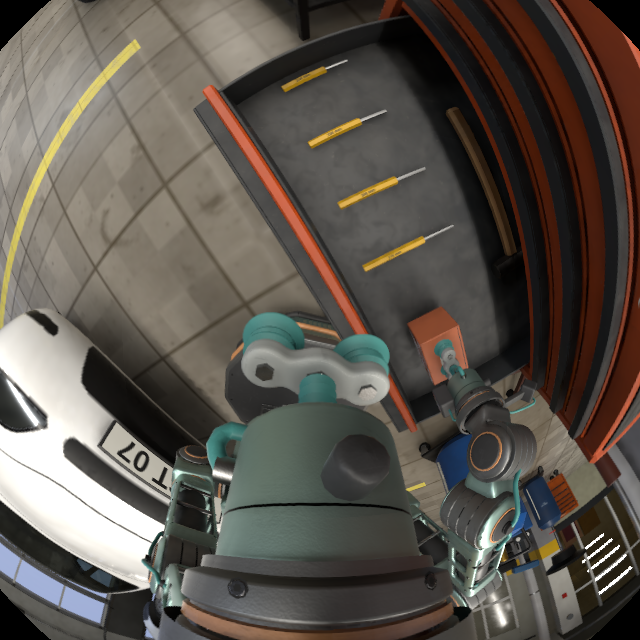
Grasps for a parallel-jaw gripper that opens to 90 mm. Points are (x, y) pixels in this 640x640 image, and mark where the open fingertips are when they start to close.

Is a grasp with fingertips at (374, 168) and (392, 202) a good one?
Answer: Yes

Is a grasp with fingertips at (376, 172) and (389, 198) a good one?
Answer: Yes

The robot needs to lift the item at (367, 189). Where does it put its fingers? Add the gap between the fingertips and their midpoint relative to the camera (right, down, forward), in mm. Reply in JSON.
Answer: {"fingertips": [[377, 174], [388, 196]], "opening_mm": 37, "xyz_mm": [94, -201, 332]}

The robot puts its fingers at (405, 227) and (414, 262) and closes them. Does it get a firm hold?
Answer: Yes

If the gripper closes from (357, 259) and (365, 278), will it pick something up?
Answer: No

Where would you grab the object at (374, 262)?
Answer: [[406, 235], [414, 255]]

